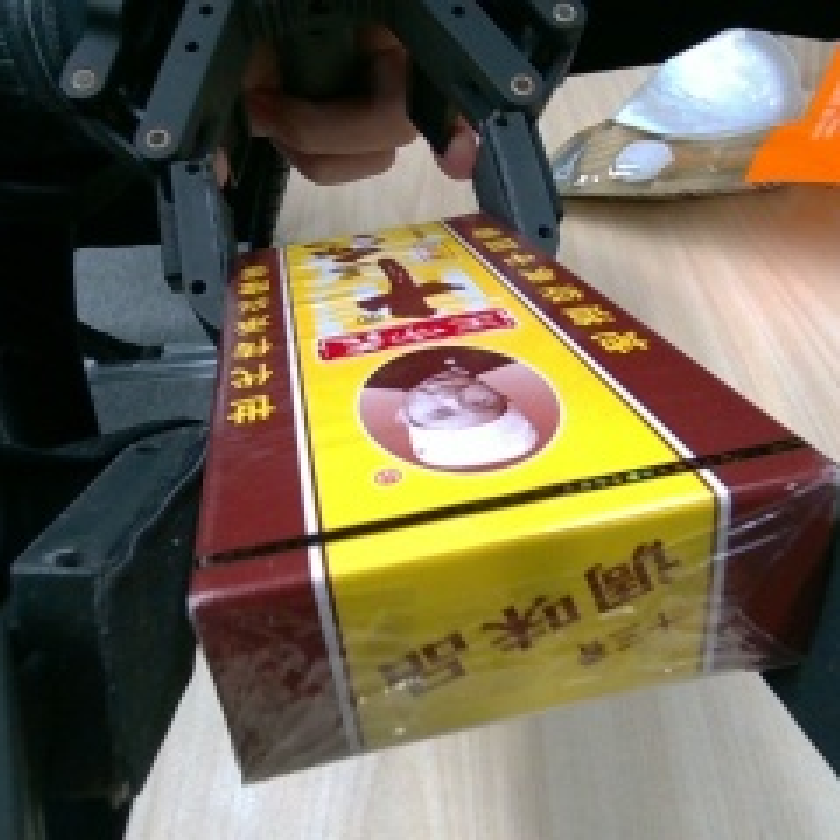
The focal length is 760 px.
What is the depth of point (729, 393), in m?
0.09
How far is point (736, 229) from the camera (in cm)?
33.1
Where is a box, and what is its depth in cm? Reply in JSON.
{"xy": [519, 519], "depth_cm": 7.4}
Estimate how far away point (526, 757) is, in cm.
18.9
